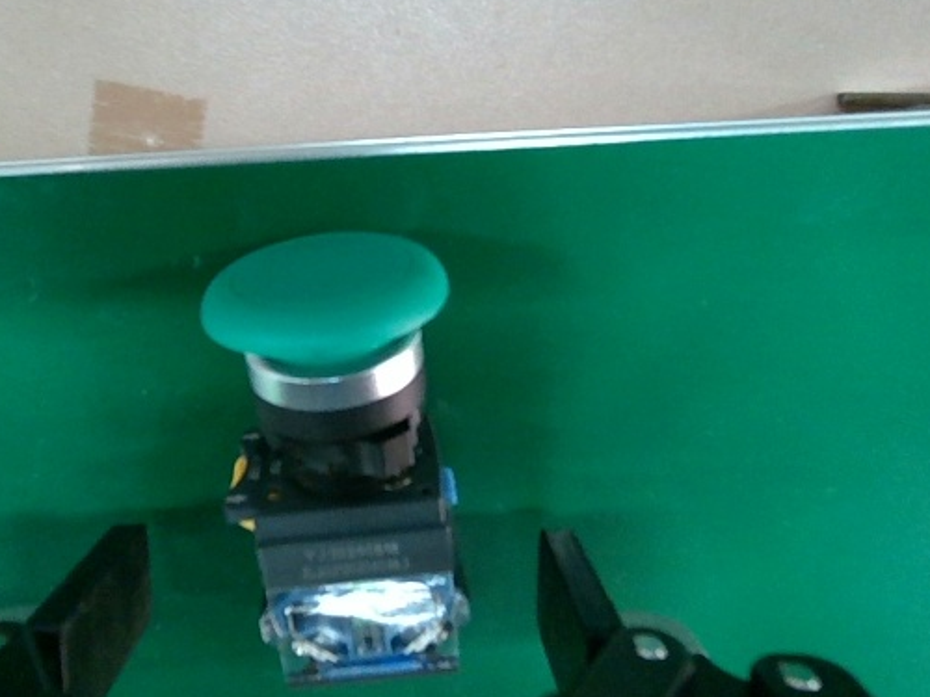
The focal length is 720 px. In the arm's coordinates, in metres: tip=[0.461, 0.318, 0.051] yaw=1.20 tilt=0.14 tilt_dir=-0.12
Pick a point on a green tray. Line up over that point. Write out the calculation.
Green tray: pixel (709, 342)
Spot straight below the gripper: (349, 552)
Offset right in the picture: about 0.072 m
Offset up in the picture: about 0.053 m
Picture right, in the arm's axes = (cos(yaw), sin(yaw)) = (cos(1.20), sin(1.20)) = (0.362, 0.932)
Picture up, in the arm's axes = (-sin(yaw), cos(yaw)) = (-0.932, 0.362)
Move = offset right * picture right + offset up * picture up = 0.072 * (0.362, 0.932) + 0.053 * (-0.932, 0.362) = (-0.023, 0.086) m
Target = tip + move = (0.461, 0.318) + (-0.023, 0.086) = (0.438, 0.404) m
Length of the move = sqrt((-0.023)^2 + 0.086^2) = 0.089 m
Lined up to begin with (within 0.02 m)? 0.089 >= 0.02, so no
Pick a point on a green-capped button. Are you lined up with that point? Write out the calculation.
Green-capped button: pixel (311, 302)
Spot straight below the gripper: (349, 552)
Offset right in the picture: about -0.005 m
Offset up in the picture: about 0.067 m
Picture right, in the arm's axes = (cos(yaw), sin(yaw)) = (cos(1.20), sin(1.20)) = (0.362, 0.932)
Picture up, in the arm's axes = (-sin(yaw), cos(yaw)) = (-0.932, 0.362)
Move = offset right * picture right + offset up * picture up = -0.005 * (0.362, 0.932) + 0.067 * (-0.932, 0.362) = (-0.064, 0.020) m
Target = tip + move = (0.461, 0.318) + (-0.064, 0.020) = (0.397, 0.338) m
Length of the move = sqrt((-0.064)^2 + 0.020^2) = 0.067 m
Lined up (within 0.02 m)? 0.067 >= 0.02, so no
